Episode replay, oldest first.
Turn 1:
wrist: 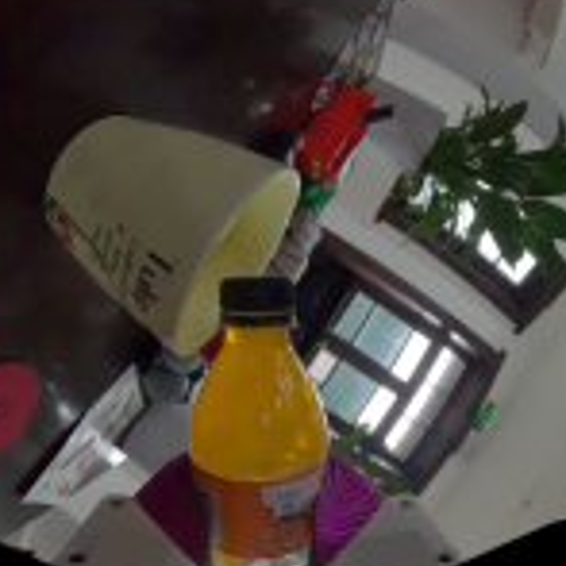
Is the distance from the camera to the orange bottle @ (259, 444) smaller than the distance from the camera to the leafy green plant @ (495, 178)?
Yes

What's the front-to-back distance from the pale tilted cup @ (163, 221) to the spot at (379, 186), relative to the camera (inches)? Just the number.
118.7

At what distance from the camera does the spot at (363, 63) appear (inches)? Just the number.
17.6

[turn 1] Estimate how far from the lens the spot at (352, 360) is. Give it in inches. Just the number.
141.4

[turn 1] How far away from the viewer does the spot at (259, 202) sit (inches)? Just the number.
6.4

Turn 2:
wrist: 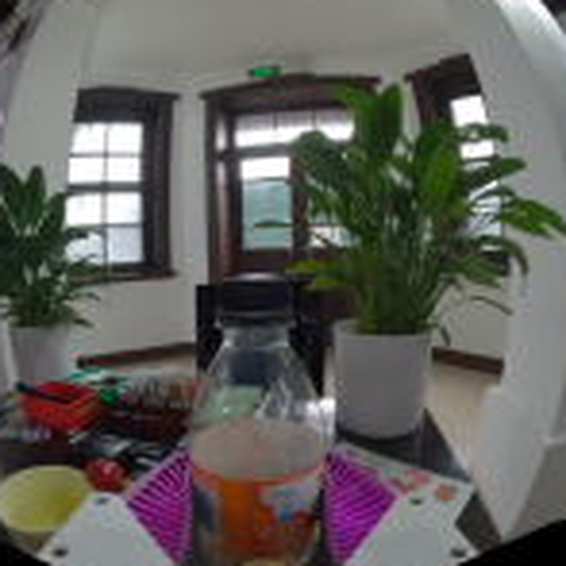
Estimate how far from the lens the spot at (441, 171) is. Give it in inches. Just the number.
14.7

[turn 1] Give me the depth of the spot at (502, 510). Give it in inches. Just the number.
74.2

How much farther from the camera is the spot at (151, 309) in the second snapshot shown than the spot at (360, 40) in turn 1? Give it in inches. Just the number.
113.1

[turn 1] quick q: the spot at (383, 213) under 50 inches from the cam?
No

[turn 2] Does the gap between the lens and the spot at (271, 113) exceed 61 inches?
Yes

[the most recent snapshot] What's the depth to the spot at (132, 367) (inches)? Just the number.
120.5

